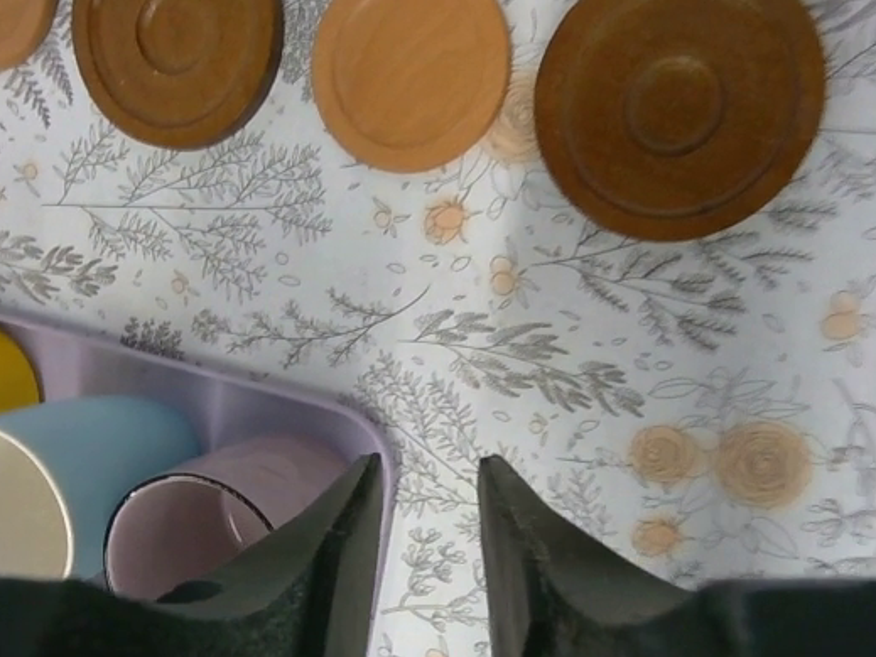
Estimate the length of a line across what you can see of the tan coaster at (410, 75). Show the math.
Actual span ≈ 8.9 cm
Edges: (313, 70), (508, 70)
Apparent span = 508 - 313 = 195 px
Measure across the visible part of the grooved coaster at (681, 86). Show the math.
Actual span ≈ 10.8 cm
Edges: (535, 104), (822, 104)
Apparent span = 822 - 535 = 287 px
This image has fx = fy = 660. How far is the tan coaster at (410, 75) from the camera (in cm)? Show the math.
Distance = focal length · actual span / apparent span = 660 · 8.9 / 195 = 30.1 cm
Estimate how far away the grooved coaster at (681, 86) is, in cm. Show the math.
Distance = focal length · actual span / apparent span = 660 · 10.8 / 287 = 24.8 cm
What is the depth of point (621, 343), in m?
0.29
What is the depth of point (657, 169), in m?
0.27
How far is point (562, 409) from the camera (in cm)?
30.2
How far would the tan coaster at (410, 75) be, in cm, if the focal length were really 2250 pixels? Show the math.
Distance = focal length · actual span / apparent span = 2250 · 8.9 / 195 = 102.7 cm
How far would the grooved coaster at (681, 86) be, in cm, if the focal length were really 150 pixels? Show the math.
Distance = focal length · actual span / apparent span = 150 · 10.8 / 287 = 5.6 cm
